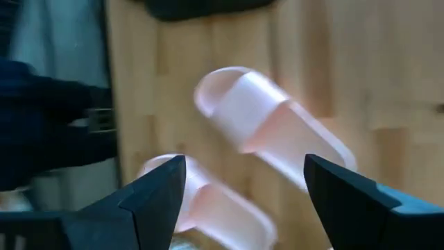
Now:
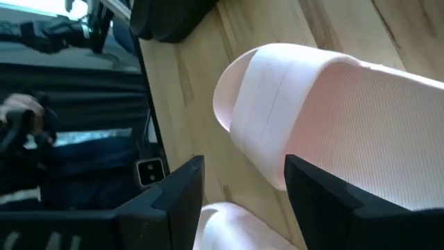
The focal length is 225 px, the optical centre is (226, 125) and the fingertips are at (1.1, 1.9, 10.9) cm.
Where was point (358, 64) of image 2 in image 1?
[292, 108]
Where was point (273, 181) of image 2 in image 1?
[240, 148]
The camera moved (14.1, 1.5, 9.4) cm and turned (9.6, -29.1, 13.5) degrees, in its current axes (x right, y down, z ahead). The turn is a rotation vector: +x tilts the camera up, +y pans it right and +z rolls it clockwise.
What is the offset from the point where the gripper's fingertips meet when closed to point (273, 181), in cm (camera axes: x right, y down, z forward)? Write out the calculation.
Match in image 1: (240, 148)
Lens distortion: small
Without the rotation = (240, 148) rotated by (-9.6, 29.1, -13.5) degrees = (384, 175)
Parallax in x = 384 − 273 = 111 px
Pixels from centre = 384 − 226 = 158 px
Depth = (focal length × move right − pixels from centre × move ahead) / parallax = (225 × 14.1 − 158 × 9.4) / 111 = (3172.5 − 1485.2) / 111 = 1687.3 / 111 = 15.2 cm
Right of the camera = (x − centre x) × depth / focal length = (273 − 226) × 15.2 / 225 = 3.2 cm
Down from the camera = (y − centre y) × depth / focal length = (181 − 125) × 15.2 / 225 = 3.8 cm
Offset = (right, down, depth) − fingertips = (3.2, 3.8, 15.2) − (1.1, 1.9, 10.9) = (2.1, 1.9, 4.3) cm
Would the fingertips close on that exact spot? no
